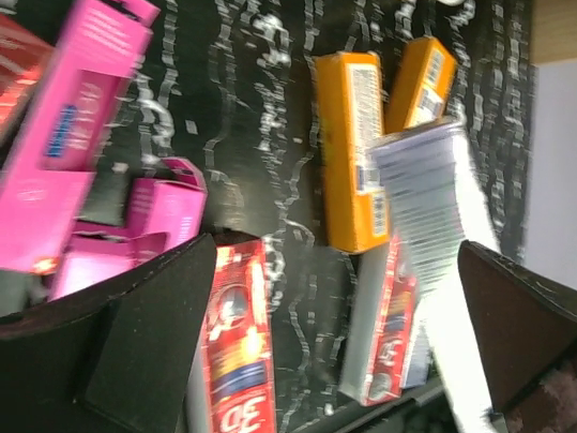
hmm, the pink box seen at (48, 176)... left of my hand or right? Left.
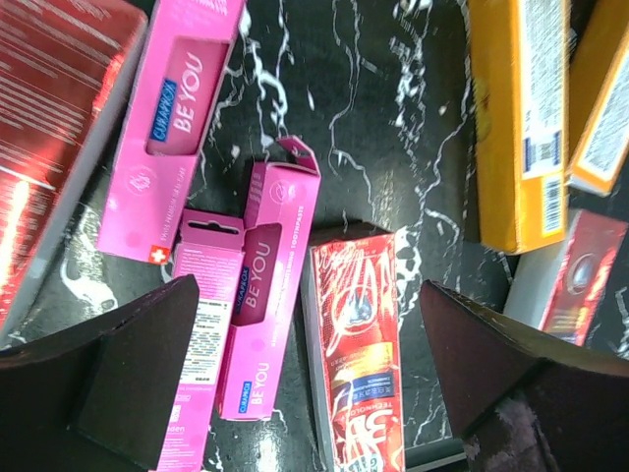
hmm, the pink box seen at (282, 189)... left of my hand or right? Left.
